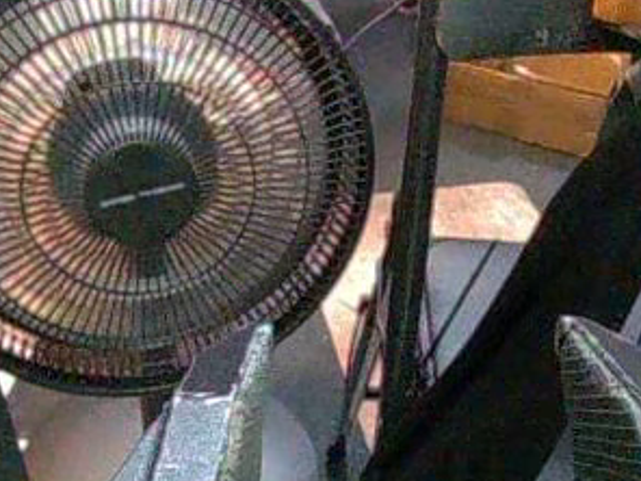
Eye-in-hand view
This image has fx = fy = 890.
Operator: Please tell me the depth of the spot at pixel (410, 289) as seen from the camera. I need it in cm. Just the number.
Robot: 55.3
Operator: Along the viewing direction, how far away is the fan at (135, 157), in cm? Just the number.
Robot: 59.3
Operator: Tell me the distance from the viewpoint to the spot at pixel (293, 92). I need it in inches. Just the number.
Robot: 24.0
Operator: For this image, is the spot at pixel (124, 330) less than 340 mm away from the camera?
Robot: No
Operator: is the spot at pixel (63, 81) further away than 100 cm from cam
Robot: No
